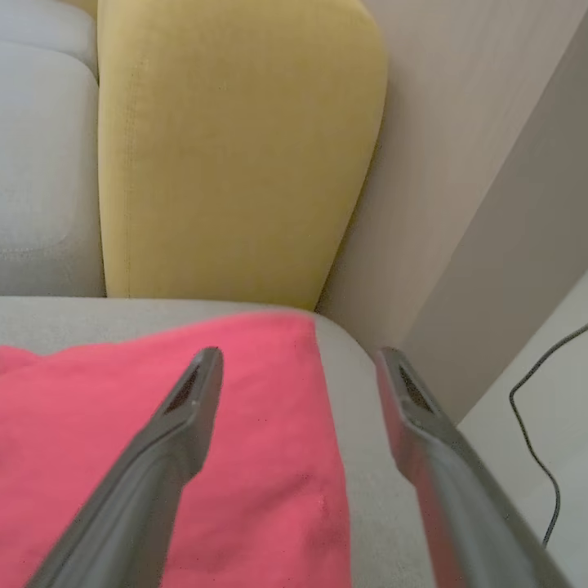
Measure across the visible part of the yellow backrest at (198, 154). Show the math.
Real span ≈ 30.3 cm
Edges: (99, 154), (371, 154)
Apparent span = 371 − 99 = 272 px
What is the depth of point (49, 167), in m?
0.64
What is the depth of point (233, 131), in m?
0.41
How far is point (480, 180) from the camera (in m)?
0.38
